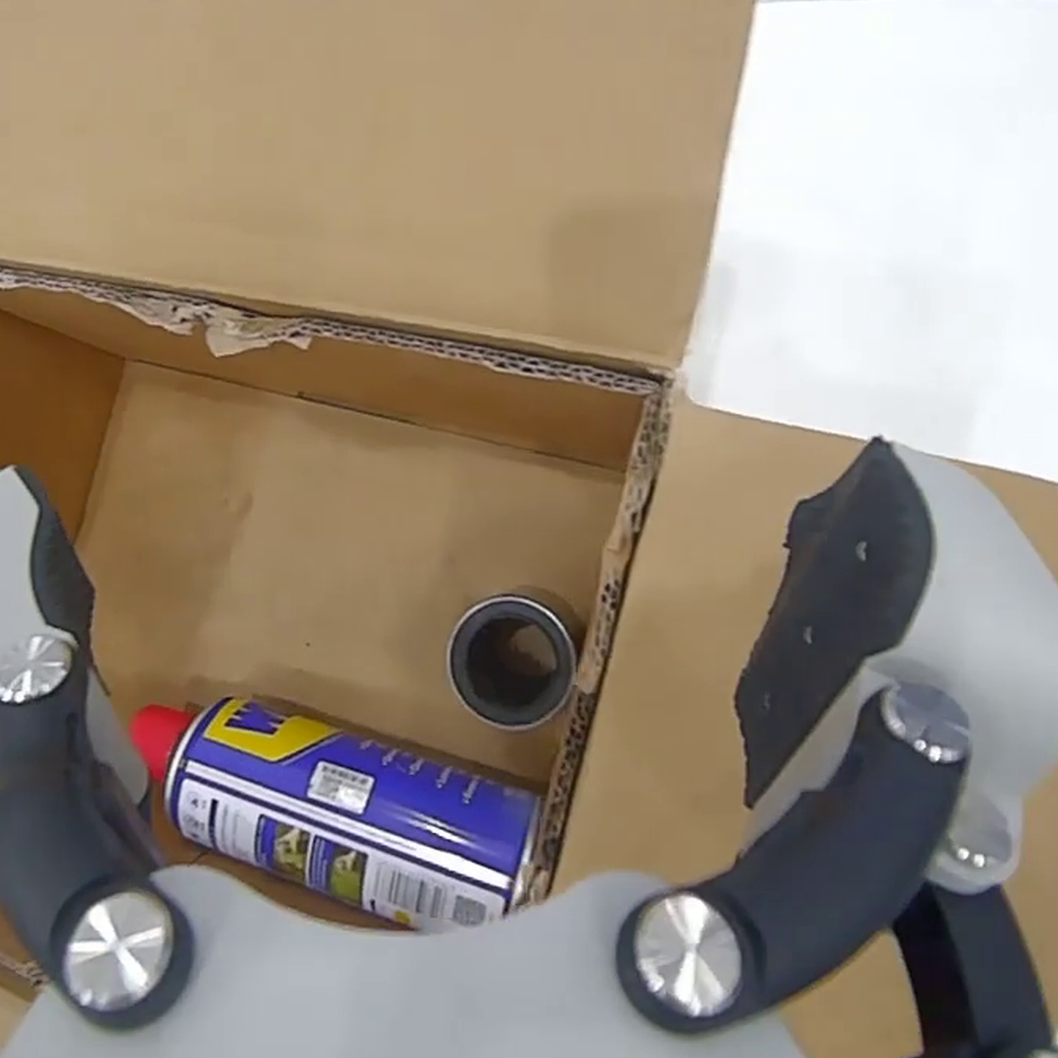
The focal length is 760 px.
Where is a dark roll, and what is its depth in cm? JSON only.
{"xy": [510, 660], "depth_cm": 32.2}
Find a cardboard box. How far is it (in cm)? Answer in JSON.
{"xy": [310, 95], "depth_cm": 21.9}
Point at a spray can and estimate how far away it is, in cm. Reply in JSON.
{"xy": [351, 810], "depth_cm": 30.9}
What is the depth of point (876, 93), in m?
0.355
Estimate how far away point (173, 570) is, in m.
0.414
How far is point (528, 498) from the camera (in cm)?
36.9
